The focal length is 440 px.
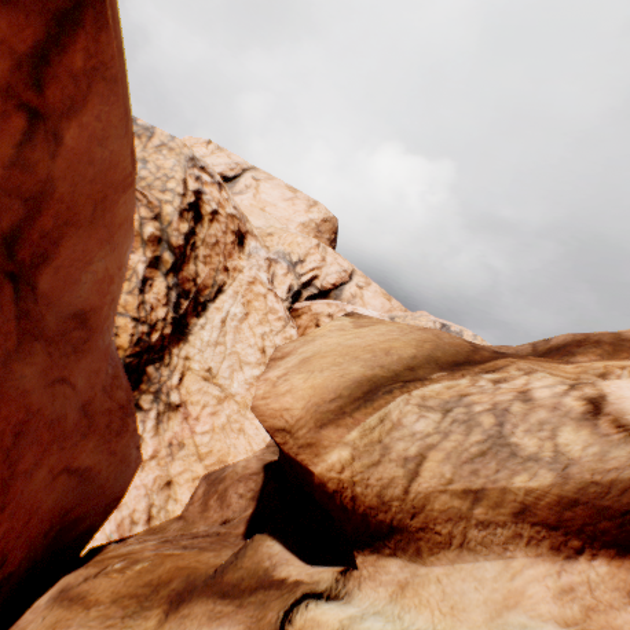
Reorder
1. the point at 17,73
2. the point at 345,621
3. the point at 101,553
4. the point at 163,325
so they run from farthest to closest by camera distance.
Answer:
the point at 163,325, the point at 101,553, the point at 17,73, the point at 345,621

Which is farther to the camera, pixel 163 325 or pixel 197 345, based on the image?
pixel 197 345

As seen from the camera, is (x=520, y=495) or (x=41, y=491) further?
(x=41, y=491)

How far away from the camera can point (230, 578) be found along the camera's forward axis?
4.39 m

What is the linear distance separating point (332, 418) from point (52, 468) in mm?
3911

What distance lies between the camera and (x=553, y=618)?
120 inches

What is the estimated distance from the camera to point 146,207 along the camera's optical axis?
25478mm

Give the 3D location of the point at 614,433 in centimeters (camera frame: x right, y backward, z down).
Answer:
(226, -316, 90)

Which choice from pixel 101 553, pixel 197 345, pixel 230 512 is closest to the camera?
pixel 101 553

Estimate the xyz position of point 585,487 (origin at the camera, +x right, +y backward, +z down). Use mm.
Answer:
(2044, -3158, 1308)

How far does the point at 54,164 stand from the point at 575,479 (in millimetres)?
5323

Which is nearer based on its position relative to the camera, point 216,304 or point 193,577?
point 193,577

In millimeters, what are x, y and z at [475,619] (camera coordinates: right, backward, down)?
(1219, -3180, 2314)

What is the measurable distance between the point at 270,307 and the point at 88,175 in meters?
28.3

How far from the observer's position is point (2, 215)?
4.06 metres

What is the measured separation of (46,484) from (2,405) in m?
1.85

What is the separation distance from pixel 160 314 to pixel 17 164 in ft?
74.3

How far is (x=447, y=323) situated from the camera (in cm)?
4018

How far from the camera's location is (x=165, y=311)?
26155 millimetres

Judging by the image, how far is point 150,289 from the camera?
25199mm

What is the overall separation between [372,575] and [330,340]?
2.78 meters

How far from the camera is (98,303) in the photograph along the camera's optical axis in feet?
19.6

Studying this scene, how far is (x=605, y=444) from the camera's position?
10.4 feet
